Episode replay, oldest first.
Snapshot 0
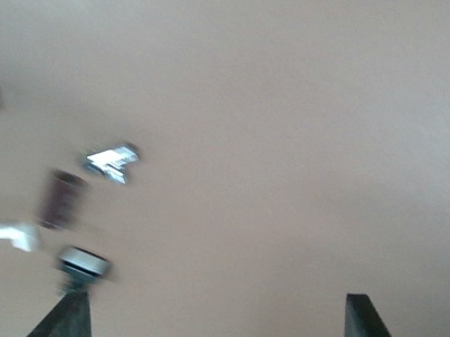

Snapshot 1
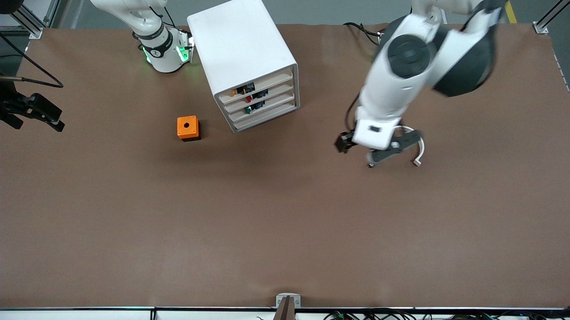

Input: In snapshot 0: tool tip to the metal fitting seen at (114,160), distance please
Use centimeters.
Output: 35.0 cm
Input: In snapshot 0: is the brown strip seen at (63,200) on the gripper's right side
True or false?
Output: false
